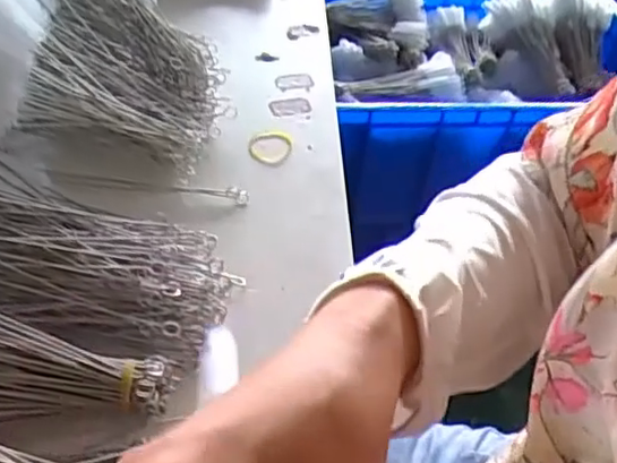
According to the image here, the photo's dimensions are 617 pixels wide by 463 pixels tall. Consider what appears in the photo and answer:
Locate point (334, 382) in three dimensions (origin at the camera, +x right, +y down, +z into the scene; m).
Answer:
(0.008, 0.044, 0.208)

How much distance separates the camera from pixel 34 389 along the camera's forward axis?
380 mm

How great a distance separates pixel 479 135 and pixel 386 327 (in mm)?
925

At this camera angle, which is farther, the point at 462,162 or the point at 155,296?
the point at 462,162

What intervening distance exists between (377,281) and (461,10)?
3.881 ft

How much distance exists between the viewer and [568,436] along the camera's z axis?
9.50 inches

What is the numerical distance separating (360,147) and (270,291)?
634 millimetres

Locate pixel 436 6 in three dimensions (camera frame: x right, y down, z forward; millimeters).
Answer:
(231, -407, 1309)

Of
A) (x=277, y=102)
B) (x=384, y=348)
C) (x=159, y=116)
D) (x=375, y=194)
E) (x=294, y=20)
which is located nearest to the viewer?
(x=384, y=348)

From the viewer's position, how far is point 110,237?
44.3 cm

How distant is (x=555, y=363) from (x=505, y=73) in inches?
40.35

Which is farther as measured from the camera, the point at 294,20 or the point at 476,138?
the point at 476,138

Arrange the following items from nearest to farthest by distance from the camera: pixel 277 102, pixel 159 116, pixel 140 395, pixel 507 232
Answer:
1. pixel 507 232
2. pixel 140 395
3. pixel 159 116
4. pixel 277 102

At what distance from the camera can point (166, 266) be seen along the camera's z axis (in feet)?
1.472

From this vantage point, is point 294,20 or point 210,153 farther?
point 294,20

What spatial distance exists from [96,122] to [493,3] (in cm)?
94.3

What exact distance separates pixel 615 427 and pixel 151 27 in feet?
1.518

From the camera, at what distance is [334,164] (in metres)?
0.577

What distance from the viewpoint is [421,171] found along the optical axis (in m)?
1.114

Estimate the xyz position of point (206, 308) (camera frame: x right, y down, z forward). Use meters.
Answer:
(-0.063, 0.047, 0.441)

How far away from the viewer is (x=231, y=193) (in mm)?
548

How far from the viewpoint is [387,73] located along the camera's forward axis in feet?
3.801

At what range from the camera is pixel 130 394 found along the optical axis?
390mm
